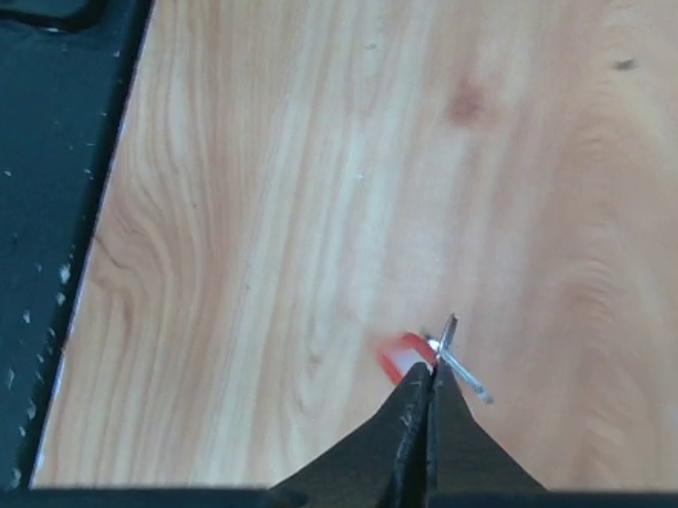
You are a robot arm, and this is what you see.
Question: The surface at (x=664, y=83) is how far from the surface at (x=144, y=389), in mm?
Answer: 203 millimeters

Question: The surface at (x=498, y=155) is how far from the surface at (x=52, y=84), in mm?
Answer: 154 millimeters

Question: The surface at (x=213, y=357) is how far from the surface at (x=563, y=268), in mm?
Answer: 118 millimeters

Question: At what distance from the camera does the surface at (x=245, y=270) appear, in mm?
Answer: 225 millimeters

